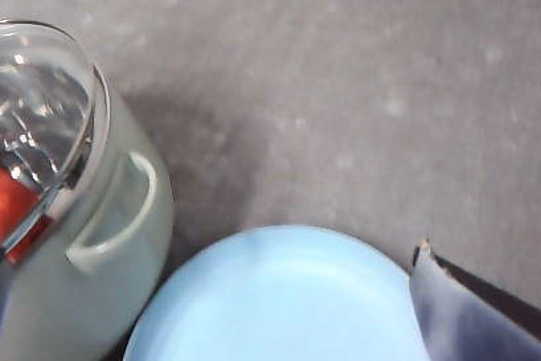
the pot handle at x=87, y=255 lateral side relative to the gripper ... left
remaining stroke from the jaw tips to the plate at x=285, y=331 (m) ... 0.20
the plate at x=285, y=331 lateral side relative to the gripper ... right
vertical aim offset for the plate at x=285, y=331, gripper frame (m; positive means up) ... -0.18
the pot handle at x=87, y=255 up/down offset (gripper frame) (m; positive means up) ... -0.10
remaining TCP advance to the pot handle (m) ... 0.17
